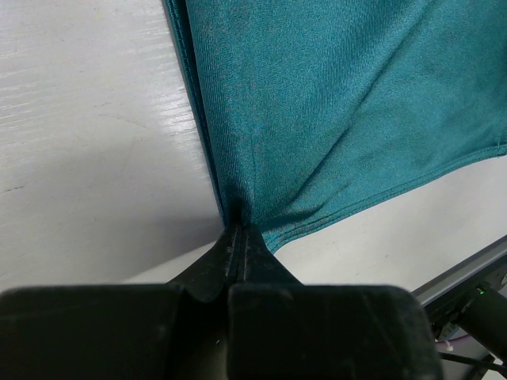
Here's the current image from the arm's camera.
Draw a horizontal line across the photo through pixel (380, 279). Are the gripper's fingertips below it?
No.

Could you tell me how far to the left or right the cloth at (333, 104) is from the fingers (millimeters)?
43 millimeters to the right, approximately.

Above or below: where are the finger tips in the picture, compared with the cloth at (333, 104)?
The finger tips appear below the cloth at (333, 104) in the picture.

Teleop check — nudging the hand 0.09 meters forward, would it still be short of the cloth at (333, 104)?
no

